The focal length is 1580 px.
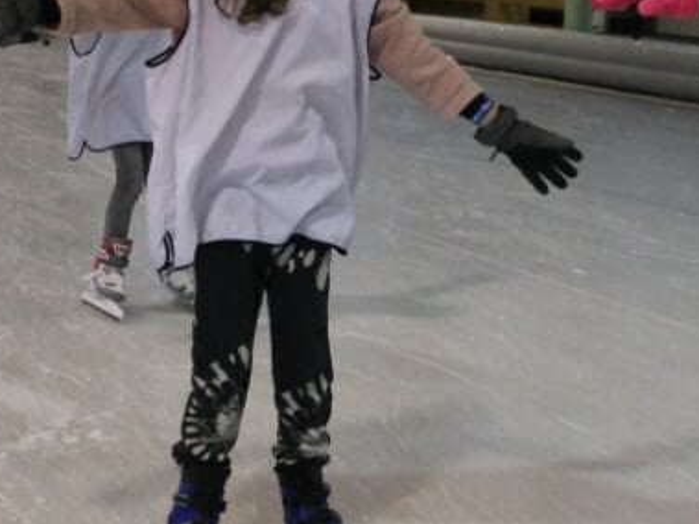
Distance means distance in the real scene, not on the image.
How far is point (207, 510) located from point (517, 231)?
3105 millimetres

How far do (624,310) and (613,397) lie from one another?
2.74ft

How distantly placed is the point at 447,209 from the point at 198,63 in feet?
11.7

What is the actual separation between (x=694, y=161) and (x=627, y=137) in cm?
90

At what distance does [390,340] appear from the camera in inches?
161

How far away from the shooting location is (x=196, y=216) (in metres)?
2.45

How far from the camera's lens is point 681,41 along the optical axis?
1394 centimetres

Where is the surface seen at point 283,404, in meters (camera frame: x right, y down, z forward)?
(-0.11, 0.23, 2.62)

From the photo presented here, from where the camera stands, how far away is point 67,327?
4.20 meters

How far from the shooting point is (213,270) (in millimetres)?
2505

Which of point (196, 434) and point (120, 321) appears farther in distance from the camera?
point (120, 321)

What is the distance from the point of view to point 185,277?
15.3ft

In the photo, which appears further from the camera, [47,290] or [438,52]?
[47,290]

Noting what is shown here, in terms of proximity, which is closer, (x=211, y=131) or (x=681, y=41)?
(x=211, y=131)

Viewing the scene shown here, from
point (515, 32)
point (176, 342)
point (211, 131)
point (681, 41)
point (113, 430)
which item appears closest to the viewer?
point (211, 131)

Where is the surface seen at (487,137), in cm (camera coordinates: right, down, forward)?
(22, -20, 256)

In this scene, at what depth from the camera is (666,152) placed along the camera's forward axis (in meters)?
7.76

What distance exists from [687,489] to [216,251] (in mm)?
1099

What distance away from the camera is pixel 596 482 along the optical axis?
10.0 ft

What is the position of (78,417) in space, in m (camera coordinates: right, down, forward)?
(-0.57, 0.33, 3.45)

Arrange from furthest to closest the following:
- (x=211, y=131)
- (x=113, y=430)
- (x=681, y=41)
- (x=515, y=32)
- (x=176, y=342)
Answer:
(x=681, y=41)
(x=515, y=32)
(x=176, y=342)
(x=113, y=430)
(x=211, y=131)

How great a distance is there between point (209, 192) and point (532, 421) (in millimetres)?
1233

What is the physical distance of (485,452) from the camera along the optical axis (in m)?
3.23
